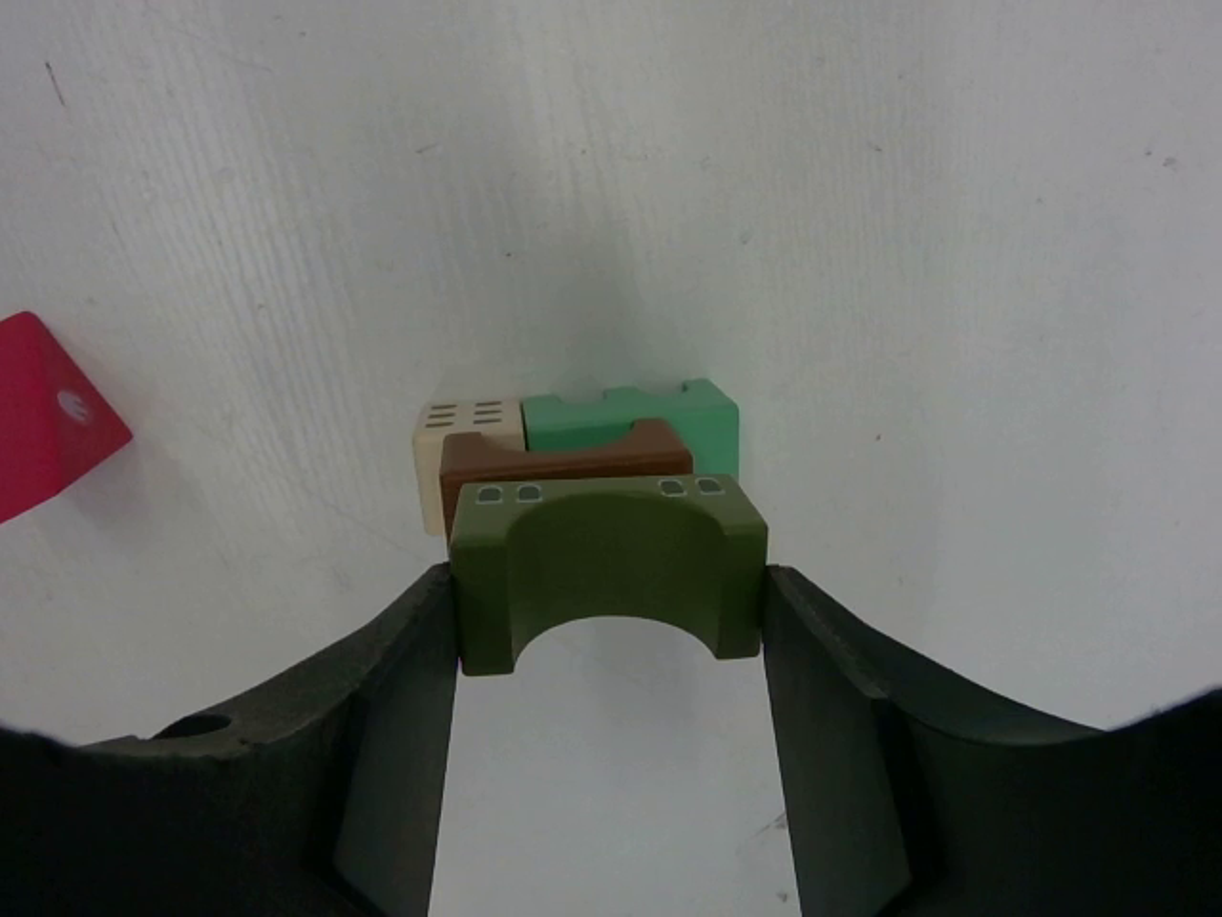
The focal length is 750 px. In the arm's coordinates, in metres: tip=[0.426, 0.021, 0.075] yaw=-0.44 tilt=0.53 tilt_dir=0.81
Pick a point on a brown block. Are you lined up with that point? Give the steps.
Brown block: at (652, 449)
Where the gripper would land: (616, 552)
Offset right in the picture ≈ 0.014 m
Offset up in the picture ≈ 0.011 m
Picture right, in the arm's axes = (cos(yaw), sin(yaw)) = (cos(-0.44), sin(-0.44)) = (0.905, -0.426)
Picture up, in the arm's axes = (-sin(yaw), cos(yaw)) = (0.426, 0.905)
Move = offset right * picture right + offset up * picture up = 0.014 * (0.905, -0.426) + 0.011 * (0.426, 0.905) = (0.017, 0.004) m
New position = tip + move = (0.426, 0.021) + (0.017, 0.004) = (0.443, 0.025) m
Distance to move = sqrt(0.017^2 + 0.004^2) = 0.017 m
Lined up (within 0.02 m)? 0.017 < 0.02, so yes
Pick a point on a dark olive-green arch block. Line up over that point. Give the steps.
Dark olive-green arch block: at (548, 554)
Where the gripper would land: (616, 552)
Offset right in the picture ≈ -0.013 m
Offset up in the picture ≈ 0.000 m
Picture right, in the arm's axes = (cos(yaw), sin(yaw)) = (cos(-0.44), sin(-0.44)) = (0.905, -0.426)
Picture up, in the arm's axes = (-sin(yaw), cos(yaw)) = (0.426, 0.905)
Move = offset right * picture right + offset up * picture up = -0.013 * (0.905, -0.426) + 0.000 * (0.426, 0.905) = (-0.012, 0.006) m
New position = tip + move = (0.426, 0.021) + (-0.012, 0.006) = (0.414, 0.027) m
Distance to move = sqrt((-0.012)^2 + 0.006^2) = 0.013 m
Already lined up (within 0.02 m)? 0.013 < 0.02, so yes
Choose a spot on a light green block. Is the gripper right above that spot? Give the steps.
Light green block: at (701, 411)
Where the gripper would land: (616, 552)
Offset right in the picture ≈ 0.034 m
Offset up in the picture ≈ 0.009 m
Picture right, in the arm's axes = (cos(yaw), sin(yaw)) = (cos(-0.44), sin(-0.44)) = (0.905, -0.426)
Picture up, in the arm's axes = (-sin(yaw), cos(yaw)) = (0.426, 0.905)
Move = offset right * picture right + offset up * picture up = 0.034 * (0.905, -0.426) + 0.009 * (0.426, 0.905) = (0.035, -0.006) m
New position = tip + move = (0.426, 0.021) + (0.035, -0.006) = (0.461, 0.015) m
Distance to move = sqrt(0.035^2 + (-0.006)^2) = 0.036 m
Lined up (within 0.02 m)? 0.036 >= 0.02, so no
